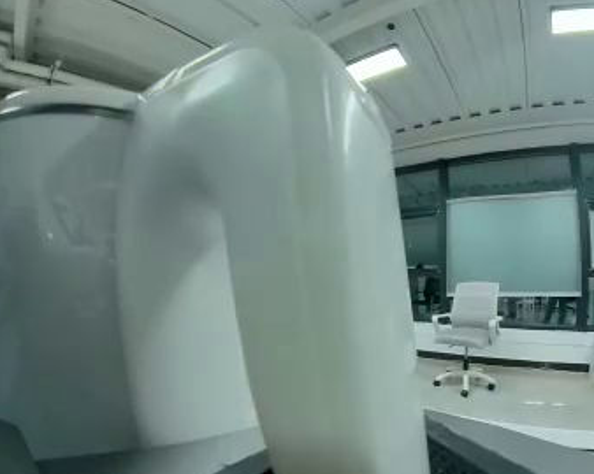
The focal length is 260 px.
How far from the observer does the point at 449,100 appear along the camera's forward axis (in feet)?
7.51

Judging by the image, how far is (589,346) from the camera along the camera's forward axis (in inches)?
56.04

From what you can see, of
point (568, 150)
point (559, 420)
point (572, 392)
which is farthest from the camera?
point (568, 150)

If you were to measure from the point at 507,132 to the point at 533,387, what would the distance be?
2.78m

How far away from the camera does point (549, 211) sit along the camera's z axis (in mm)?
2119

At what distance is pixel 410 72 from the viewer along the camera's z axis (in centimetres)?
206.8

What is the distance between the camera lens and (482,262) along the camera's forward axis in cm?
257.6

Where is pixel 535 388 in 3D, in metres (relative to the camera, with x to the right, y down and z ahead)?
(2.036, 1.329, 1.455)

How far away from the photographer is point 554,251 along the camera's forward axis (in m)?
2.01

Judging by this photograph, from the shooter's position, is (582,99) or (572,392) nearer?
(572,392)

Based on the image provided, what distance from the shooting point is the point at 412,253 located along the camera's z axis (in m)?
3.26

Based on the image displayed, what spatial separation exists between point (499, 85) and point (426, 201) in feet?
5.58

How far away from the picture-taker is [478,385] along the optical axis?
1818 mm

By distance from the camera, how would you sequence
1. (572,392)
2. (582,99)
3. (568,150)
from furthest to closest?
(568,150) > (582,99) > (572,392)

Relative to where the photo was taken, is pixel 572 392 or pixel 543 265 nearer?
pixel 572 392

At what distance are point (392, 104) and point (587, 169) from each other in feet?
7.80

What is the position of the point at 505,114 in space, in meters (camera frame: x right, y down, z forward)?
(2.116, -1.446, 2.211)

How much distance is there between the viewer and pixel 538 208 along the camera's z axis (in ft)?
7.26

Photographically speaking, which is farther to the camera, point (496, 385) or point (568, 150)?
point (568, 150)

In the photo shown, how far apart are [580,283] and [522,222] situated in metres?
0.98

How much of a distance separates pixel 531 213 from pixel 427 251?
137.4 cm

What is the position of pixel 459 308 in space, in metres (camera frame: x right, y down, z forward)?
(1.438, 0.623, 2.005)

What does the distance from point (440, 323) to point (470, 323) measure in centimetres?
33.1
